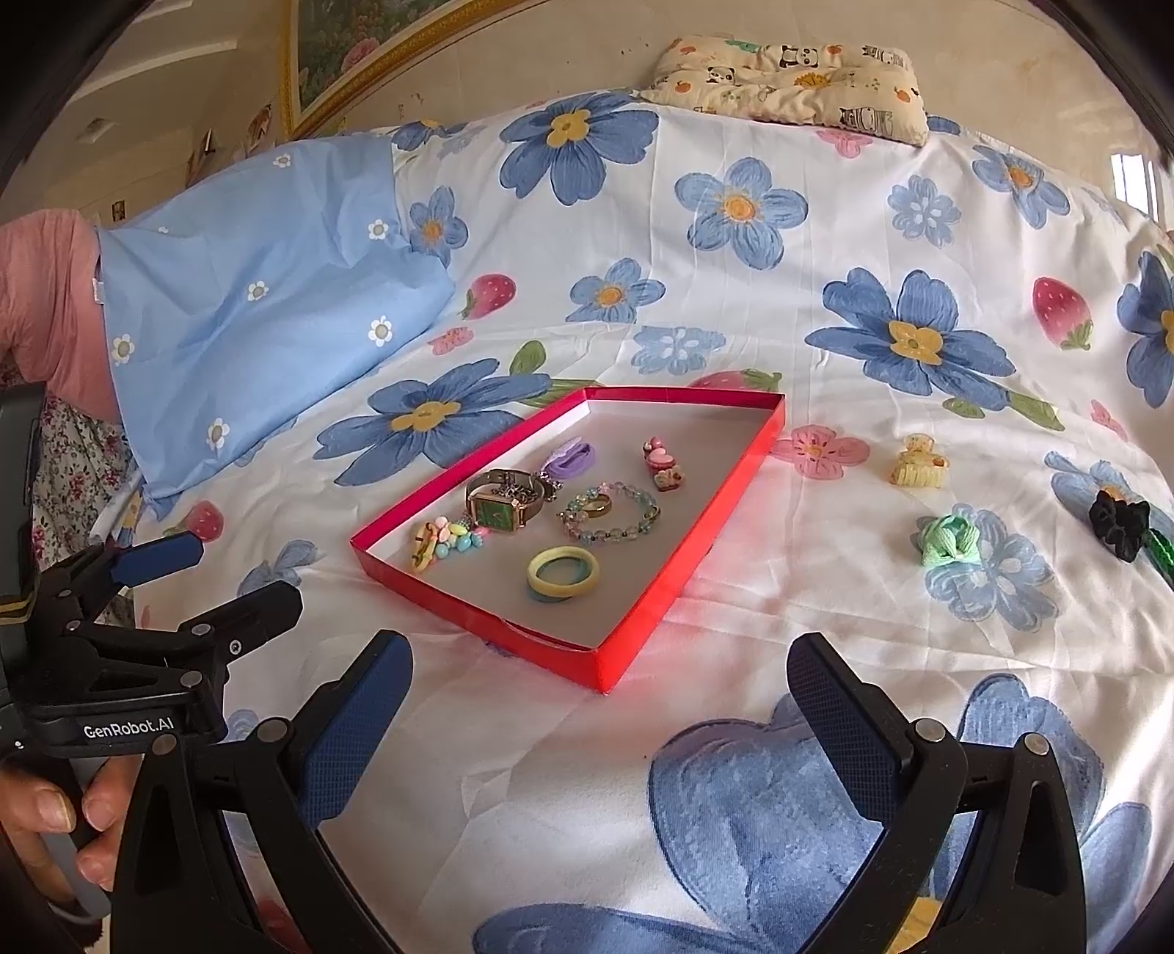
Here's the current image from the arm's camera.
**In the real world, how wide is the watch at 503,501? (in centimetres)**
around 5.3 centimetres

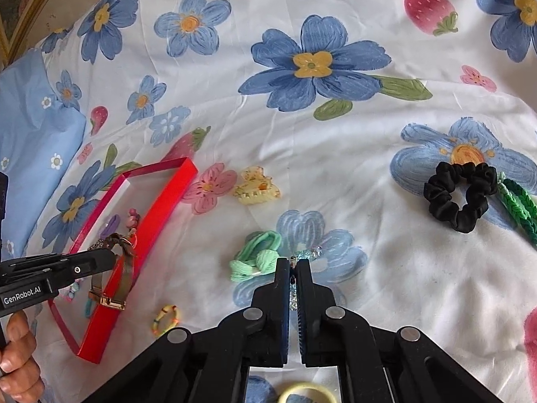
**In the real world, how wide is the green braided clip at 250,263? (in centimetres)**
around 4.0 centimetres

